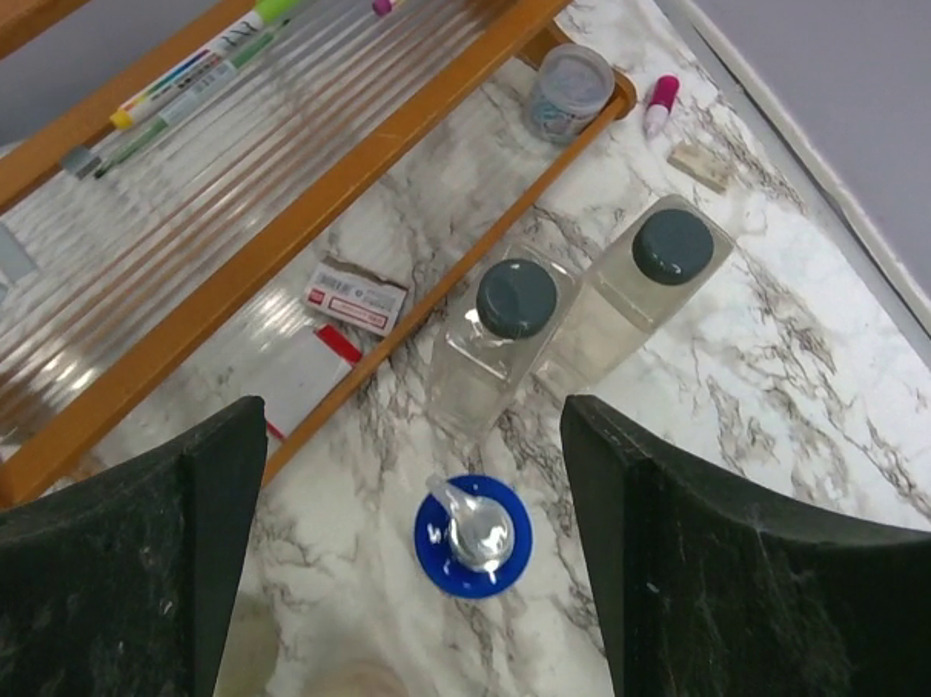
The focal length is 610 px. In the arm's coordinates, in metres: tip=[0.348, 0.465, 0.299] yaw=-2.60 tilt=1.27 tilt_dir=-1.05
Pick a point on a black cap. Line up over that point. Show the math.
Black cap: pixel (516, 290)
Spot straight below the gripper: (404, 515)
Offset right in the picture ≈ 0.048 m
Offset up in the picture ≈ 0.078 m
Picture right, in the arm's axes = (cos(yaw), sin(yaw)) = (cos(-2.60), sin(-2.60)) = (-0.857, -0.516)
Picture up, in the arm's axes = (-sin(yaw), cos(yaw)) = (0.516, -0.857)
Move = offset right × picture right + offset up × picture up = 0.048 × (-0.857, -0.516) + 0.078 × (0.516, -0.857) = (-0.001, -0.092) m
Goal = tip + move = (0.348, 0.465) + (-0.001, -0.092) = (0.347, 0.373) m
Length of the move = √((-0.001)² + (-0.092)²) = 0.092 m
Lined up before moving (within 0.02 m)? 0.092 ≥ 0.02, so no
